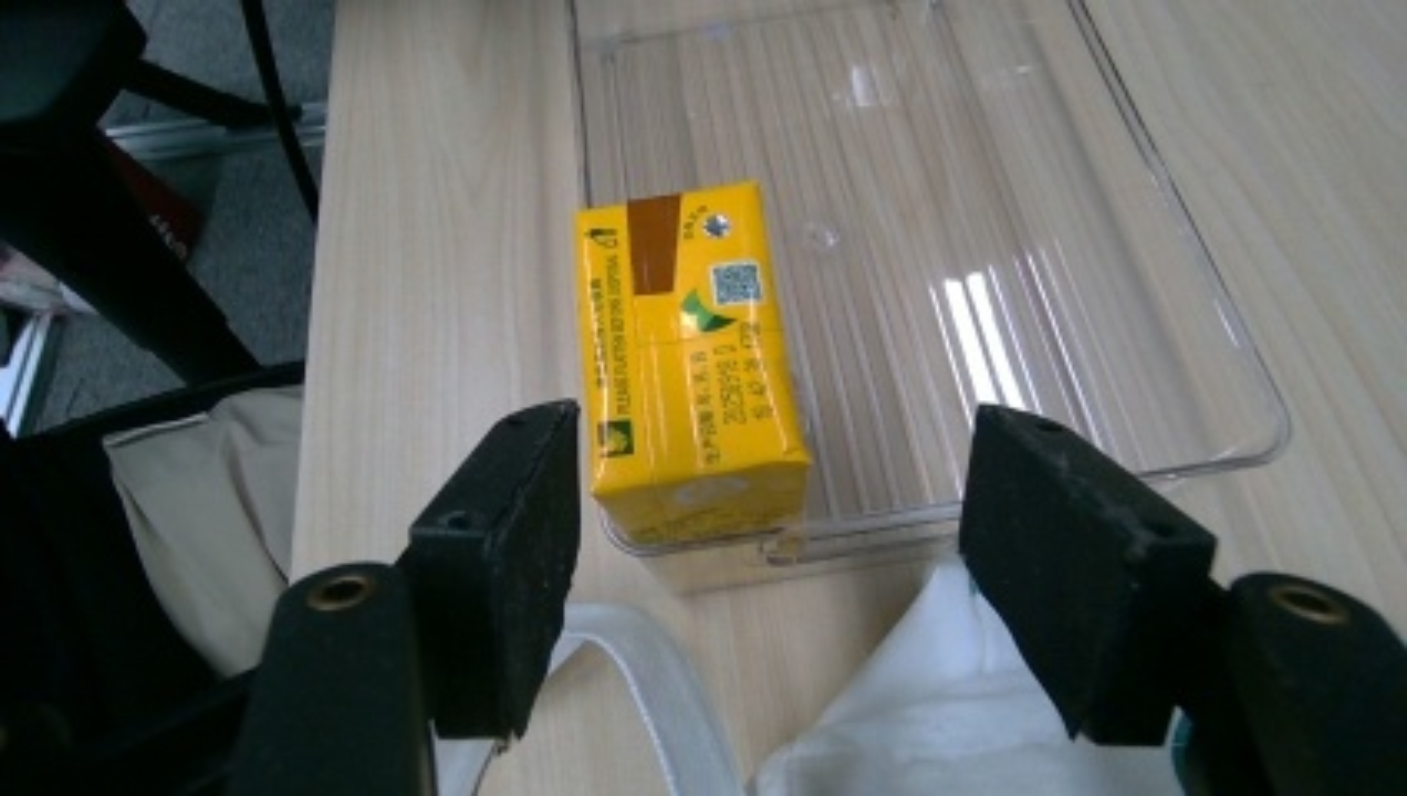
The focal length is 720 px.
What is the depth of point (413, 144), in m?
0.318
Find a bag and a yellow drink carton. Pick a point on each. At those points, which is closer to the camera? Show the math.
Bag: at (927, 731), depth ≈ 17.0 cm
Yellow drink carton: at (691, 356), depth ≈ 13.7 cm
Depths: 13.7 < 17.0
Closer to the camera: yellow drink carton
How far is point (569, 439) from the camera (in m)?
0.093
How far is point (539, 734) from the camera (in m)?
0.218
